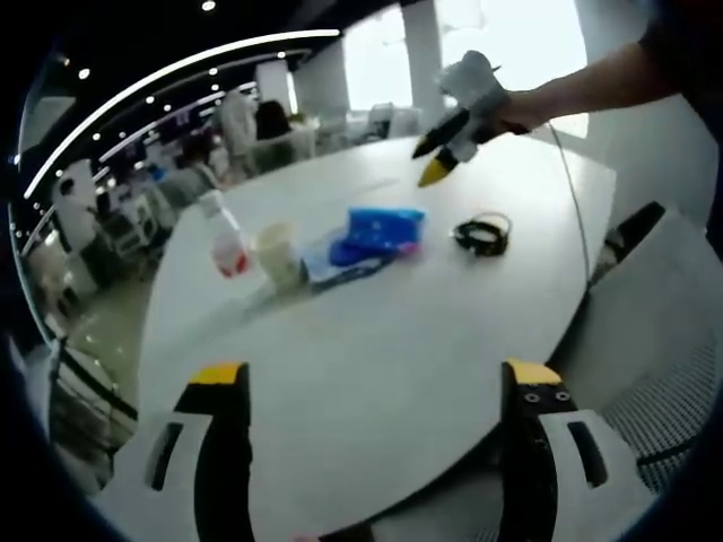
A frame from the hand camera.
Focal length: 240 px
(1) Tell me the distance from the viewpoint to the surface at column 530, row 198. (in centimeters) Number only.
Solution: 52.5
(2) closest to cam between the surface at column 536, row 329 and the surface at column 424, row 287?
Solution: surface at column 536, row 329
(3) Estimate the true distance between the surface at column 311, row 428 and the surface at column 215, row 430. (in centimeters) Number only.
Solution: 16.6
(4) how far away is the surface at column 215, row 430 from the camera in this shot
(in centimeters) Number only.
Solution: 5.4
